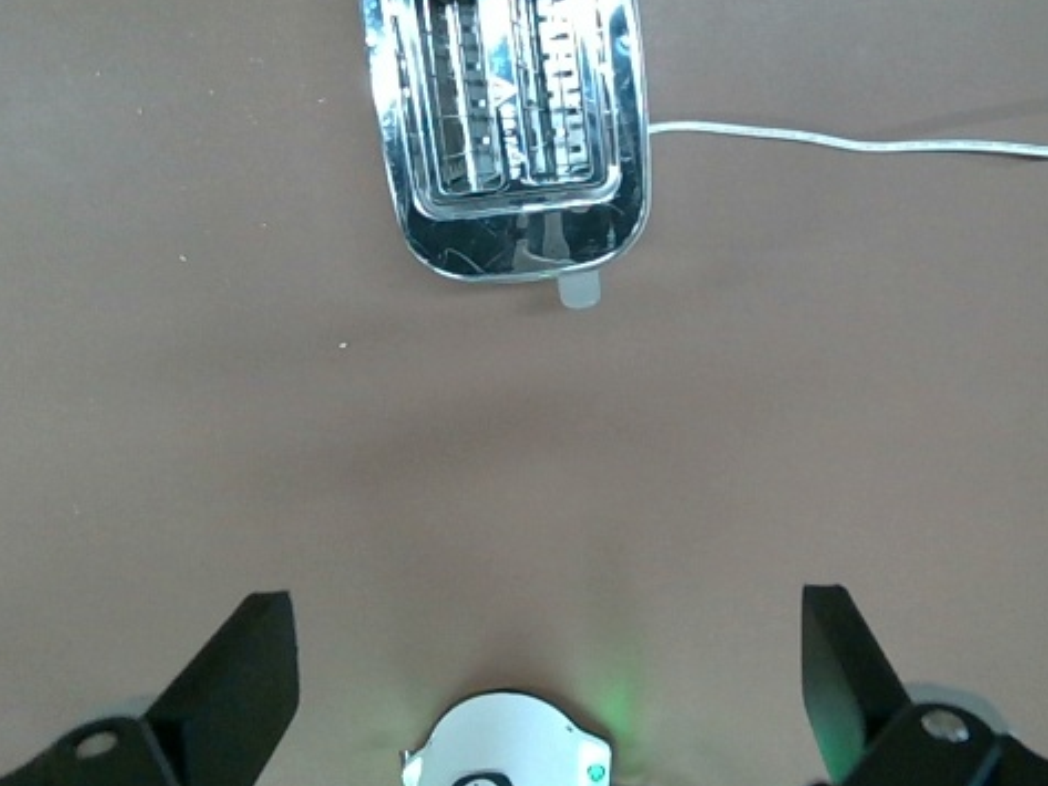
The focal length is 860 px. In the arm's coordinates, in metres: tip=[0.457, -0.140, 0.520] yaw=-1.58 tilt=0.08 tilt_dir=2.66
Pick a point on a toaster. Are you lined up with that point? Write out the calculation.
Toaster: pixel (504, 47)
Where the gripper would land: (609, 244)
Offset right in the image ≈ -0.053 m
Offset up in the image ≈ 0.135 m
Image right, in the arm's axes = (cos(yaw), sin(yaw)) = (cos(-1.58), sin(-1.58)) = (-0.009, -1.000)
Image up, in the arm's axes = (-sin(yaw), cos(yaw)) = (1.000, -0.009)
Move = offset right × image right + offset up × image up = -0.053 × (-0.009, -1.000) + 0.135 × (1.000, -0.009) = (0.135, 0.052) m
Goal = tip + move = (0.457, -0.140) + (0.135, 0.052) = (0.592, -0.088) m
Length of the move = √(0.135² + 0.052²) = 0.145 m
Lined up (within 0.02 m)? 0.145 ≥ 0.02, so no
